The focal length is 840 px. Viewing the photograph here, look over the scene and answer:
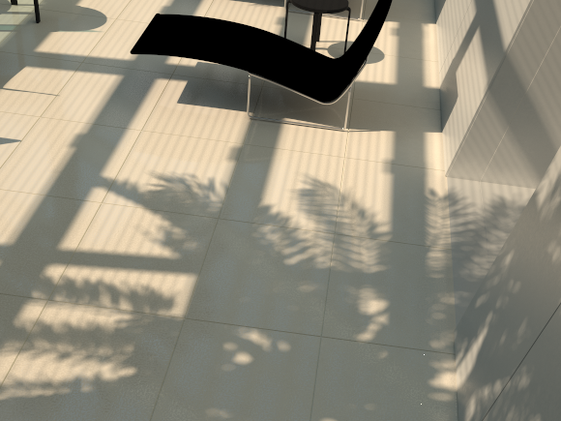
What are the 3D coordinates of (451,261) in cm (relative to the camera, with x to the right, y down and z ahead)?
(117, 35, 574)

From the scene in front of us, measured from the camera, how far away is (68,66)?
793 cm

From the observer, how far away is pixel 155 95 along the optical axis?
24.8 ft

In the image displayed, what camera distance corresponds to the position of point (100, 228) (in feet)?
18.9

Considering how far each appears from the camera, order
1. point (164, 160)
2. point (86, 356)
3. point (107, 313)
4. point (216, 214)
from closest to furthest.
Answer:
point (86, 356), point (107, 313), point (216, 214), point (164, 160)

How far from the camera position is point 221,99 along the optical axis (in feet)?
25.0

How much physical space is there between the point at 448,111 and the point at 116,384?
416 centimetres

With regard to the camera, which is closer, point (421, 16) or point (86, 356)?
point (86, 356)

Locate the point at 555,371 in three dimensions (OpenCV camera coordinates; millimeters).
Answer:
(1164, 671, 3464)

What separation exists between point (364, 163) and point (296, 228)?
3.81 feet

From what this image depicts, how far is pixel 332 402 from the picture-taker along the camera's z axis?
449 cm

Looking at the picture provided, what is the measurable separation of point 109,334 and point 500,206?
3.18 meters

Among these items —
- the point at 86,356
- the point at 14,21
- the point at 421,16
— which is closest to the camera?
the point at 86,356

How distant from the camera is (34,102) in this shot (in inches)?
286

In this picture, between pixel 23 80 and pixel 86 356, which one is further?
pixel 23 80

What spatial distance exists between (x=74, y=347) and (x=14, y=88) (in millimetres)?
3422

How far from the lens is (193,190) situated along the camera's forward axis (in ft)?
20.6

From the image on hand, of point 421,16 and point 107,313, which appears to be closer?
point 107,313

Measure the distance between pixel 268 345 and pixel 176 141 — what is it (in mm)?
2531

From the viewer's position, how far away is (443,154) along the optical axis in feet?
23.2

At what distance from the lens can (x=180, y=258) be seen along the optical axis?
5.53 metres

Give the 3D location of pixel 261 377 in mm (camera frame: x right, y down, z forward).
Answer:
(-107, 925, 4618)

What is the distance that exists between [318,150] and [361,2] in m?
3.68
